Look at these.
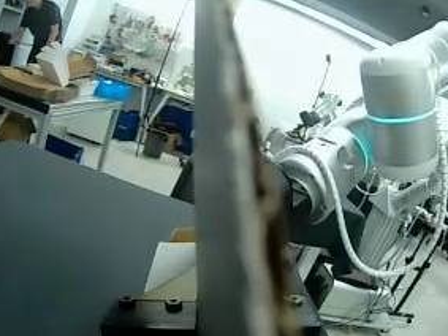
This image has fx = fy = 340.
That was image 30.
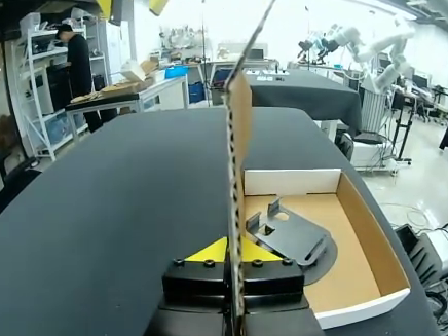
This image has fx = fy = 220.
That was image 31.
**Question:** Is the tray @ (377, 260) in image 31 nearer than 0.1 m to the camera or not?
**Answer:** no

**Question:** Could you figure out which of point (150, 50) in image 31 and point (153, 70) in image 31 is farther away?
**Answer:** point (150, 50) in image 31

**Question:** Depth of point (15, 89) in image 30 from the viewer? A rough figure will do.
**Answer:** roughly 1.2 m

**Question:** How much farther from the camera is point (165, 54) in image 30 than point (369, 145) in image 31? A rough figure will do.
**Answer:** 3.1 m

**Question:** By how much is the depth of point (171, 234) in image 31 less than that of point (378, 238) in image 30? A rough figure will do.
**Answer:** 1.6 m

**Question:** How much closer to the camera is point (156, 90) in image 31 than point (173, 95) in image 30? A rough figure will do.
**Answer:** 2.6 m

